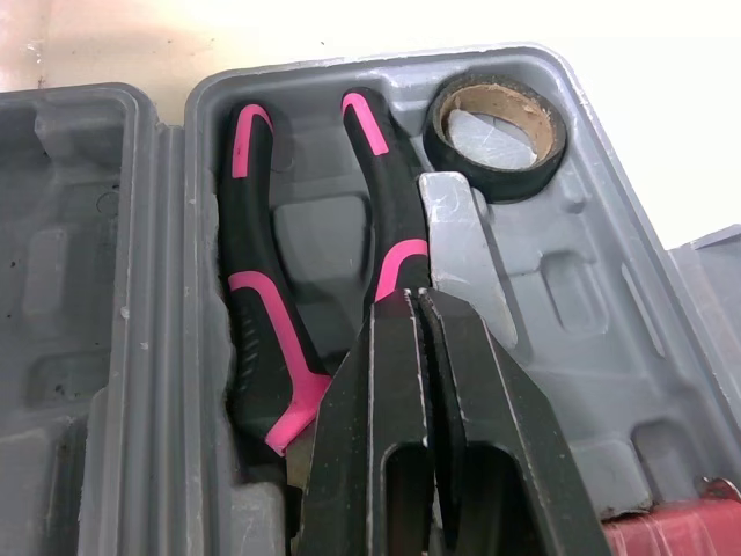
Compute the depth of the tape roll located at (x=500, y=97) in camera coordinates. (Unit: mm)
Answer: 138
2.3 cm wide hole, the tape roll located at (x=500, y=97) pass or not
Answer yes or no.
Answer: No.
